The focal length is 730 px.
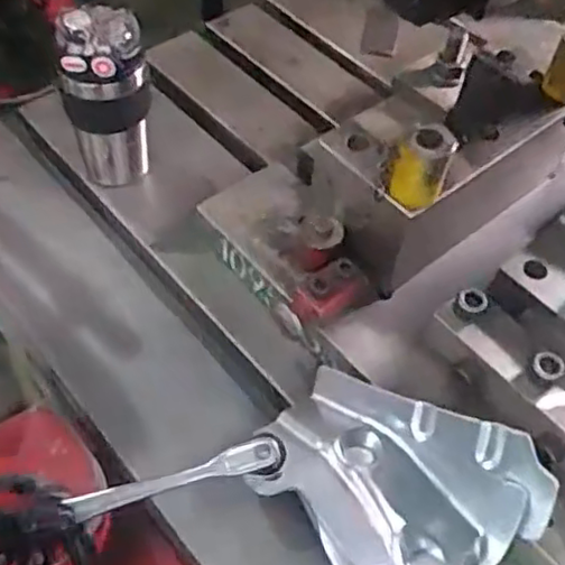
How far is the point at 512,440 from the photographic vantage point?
0.509m

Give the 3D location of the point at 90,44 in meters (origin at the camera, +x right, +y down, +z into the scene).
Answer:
(-0.158, -0.196, 0.583)

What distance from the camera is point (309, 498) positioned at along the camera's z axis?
52.7 cm

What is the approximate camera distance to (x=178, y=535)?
0.551 metres

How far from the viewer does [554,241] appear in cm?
60.4

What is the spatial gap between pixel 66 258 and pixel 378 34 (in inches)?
18.22

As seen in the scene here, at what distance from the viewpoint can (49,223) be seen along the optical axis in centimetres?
71.2

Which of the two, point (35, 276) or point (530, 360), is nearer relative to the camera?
point (530, 360)

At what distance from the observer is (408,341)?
61.8 centimetres

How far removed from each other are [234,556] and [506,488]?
7.84 inches

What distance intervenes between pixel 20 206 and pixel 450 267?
417mm

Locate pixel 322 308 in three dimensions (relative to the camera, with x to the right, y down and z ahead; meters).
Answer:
(0.032, 0.021, 0.607)

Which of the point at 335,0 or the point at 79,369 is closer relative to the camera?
the point at 79,369

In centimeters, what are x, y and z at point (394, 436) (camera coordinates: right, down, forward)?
(8.3, 11.5, 56.0)

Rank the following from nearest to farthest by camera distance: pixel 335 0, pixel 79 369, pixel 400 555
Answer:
1. pixel 400 555
2. pixel 79 369
3. pixel 335 0

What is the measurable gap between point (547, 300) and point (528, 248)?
0.052 metres

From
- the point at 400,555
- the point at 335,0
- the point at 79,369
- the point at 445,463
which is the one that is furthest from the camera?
the point at 335,0

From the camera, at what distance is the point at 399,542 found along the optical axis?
1.650ft

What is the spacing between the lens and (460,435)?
1.747ft

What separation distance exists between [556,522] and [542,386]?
0.313 ft

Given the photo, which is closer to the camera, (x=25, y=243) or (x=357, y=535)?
(x=357, y=535)

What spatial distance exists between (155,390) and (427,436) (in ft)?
0.757

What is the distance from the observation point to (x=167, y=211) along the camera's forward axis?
0.709 metres
